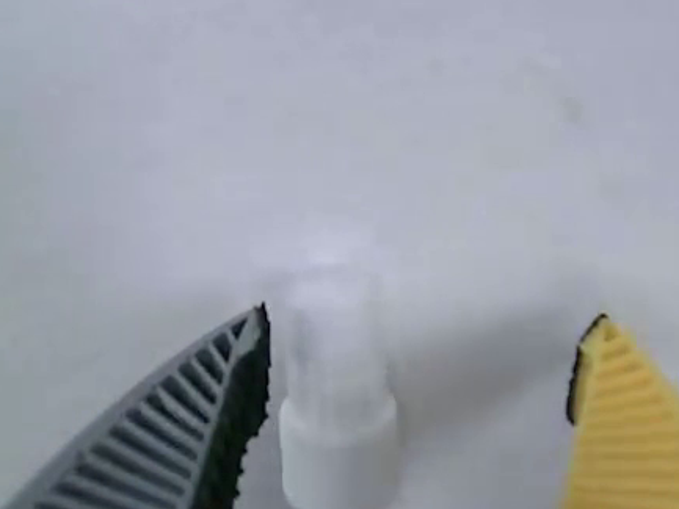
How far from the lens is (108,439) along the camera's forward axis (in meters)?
0.10

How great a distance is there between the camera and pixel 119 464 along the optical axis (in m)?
0.09

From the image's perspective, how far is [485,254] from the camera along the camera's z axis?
13.3 cm

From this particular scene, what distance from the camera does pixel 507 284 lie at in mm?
135

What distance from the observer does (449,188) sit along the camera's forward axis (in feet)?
0.42

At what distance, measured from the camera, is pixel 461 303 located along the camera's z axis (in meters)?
0.14
